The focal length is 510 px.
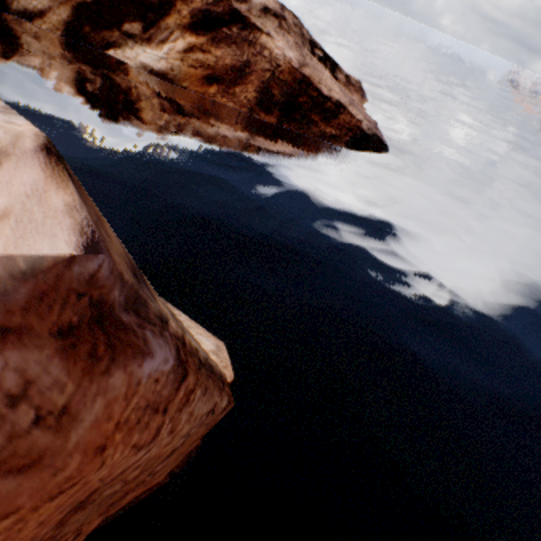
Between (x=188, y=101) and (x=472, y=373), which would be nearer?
(x=472, y=373)

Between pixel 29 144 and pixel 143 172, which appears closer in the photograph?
pixel 29 144

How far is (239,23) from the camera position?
115ft

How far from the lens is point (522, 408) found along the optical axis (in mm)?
17671

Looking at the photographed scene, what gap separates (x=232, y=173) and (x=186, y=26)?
1522 cm

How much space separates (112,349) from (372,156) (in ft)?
113

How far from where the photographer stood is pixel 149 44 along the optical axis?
3524 cm

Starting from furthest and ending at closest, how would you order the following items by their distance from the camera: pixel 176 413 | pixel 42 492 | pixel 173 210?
1. pixel 173 210
2. pixel 176 413
3. pixel 42 492

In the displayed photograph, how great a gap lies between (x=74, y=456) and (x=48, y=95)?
2578cm

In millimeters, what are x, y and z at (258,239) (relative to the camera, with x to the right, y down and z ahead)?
(-427, -1359, 21357)

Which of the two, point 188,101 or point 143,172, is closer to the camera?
point 143,172

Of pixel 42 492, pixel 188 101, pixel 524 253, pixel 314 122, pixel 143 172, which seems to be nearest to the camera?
pixel 42 492

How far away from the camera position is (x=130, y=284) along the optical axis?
17.8 ft

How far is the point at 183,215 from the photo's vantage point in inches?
826

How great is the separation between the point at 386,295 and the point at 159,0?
26.8 m

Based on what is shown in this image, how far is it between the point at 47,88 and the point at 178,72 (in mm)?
10233

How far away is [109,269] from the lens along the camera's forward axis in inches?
196

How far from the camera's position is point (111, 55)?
3549cm

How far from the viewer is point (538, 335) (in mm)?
22486

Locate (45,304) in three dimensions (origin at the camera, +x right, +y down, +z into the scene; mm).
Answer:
(-1816, 261, 4426)

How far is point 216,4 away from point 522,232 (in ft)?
86.8

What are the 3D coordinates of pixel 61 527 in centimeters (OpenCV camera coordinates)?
(-216, 267, 584)

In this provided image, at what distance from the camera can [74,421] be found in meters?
4.78
